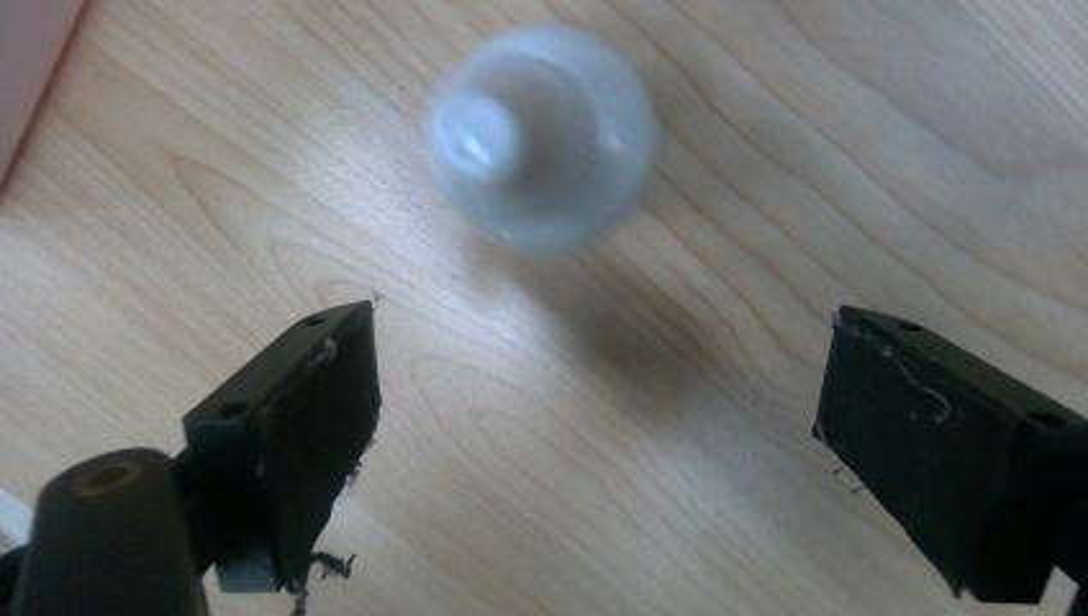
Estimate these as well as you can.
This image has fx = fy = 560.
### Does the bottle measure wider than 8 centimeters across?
no

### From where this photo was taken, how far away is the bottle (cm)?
12.1 centimeters

